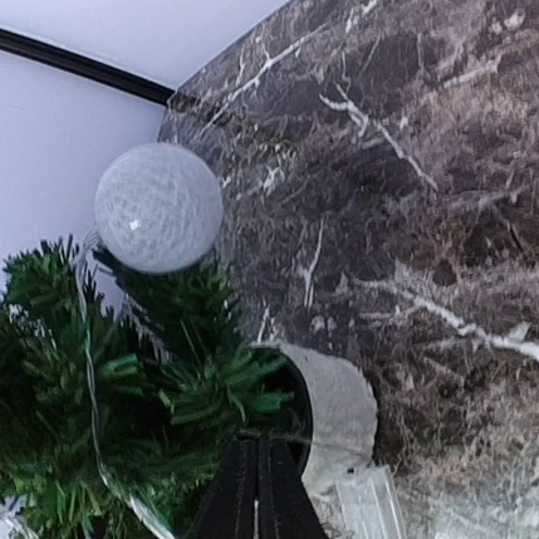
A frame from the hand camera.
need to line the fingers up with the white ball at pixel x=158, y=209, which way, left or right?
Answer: left
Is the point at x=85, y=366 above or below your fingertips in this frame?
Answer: above
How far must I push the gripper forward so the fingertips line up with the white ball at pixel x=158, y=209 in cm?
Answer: 8.1
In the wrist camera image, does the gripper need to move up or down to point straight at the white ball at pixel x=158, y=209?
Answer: up
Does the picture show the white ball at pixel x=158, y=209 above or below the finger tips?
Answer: above
